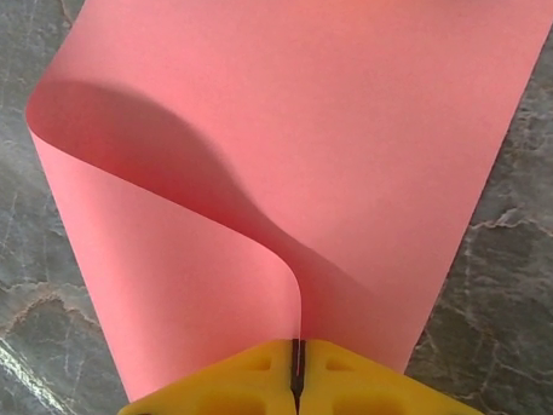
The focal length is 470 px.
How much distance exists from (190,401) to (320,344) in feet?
0.089

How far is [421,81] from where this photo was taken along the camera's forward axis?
0.083 meters

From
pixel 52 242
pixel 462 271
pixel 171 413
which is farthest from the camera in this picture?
pixel 52 242

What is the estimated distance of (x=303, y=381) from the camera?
0.243ft

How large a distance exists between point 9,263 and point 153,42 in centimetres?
6.9

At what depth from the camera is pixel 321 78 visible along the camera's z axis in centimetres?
8.8

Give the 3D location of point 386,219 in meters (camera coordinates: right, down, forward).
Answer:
(0.020, 0.002, 0.087)

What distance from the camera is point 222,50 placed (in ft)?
0.308

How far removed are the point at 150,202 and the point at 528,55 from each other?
78 millimetres

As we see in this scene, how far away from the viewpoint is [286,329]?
94 mm

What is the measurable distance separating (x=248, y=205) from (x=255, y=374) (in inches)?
1.28

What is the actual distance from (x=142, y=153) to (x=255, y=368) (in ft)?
0.166

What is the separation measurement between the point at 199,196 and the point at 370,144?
0.037 metres

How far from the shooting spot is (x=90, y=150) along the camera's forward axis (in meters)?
0.105

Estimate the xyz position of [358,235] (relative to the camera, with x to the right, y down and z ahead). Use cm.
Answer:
(1.6, 0.5, 8.9)

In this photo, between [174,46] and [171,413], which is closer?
[171,413]

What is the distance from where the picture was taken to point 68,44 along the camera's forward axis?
0.112 meters

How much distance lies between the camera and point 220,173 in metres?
0.096

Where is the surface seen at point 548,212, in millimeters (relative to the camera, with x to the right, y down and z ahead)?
(48, 1, 81)

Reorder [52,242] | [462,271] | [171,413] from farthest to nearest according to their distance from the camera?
[52,242], [462,271], [171,413]

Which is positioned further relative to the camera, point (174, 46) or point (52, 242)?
point (52, 242)

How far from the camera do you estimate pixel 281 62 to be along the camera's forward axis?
9.0cm
